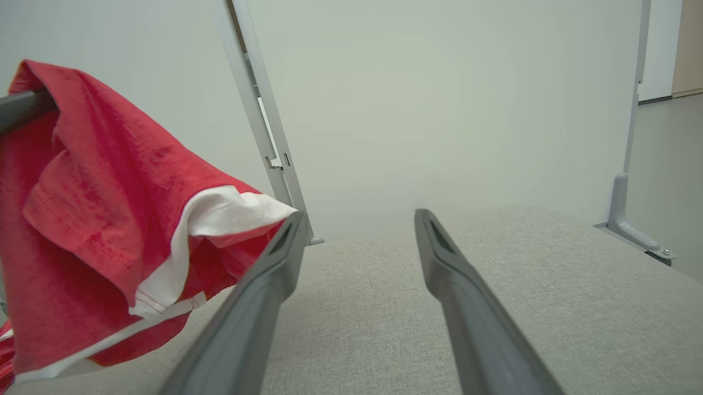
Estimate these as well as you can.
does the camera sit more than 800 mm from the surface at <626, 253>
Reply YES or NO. NO
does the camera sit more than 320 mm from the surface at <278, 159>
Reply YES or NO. YES
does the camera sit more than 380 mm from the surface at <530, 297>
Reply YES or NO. NO
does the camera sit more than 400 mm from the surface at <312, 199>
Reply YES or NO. YES
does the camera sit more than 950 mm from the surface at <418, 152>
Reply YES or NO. NO
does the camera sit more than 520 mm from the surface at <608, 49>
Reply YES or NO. YES
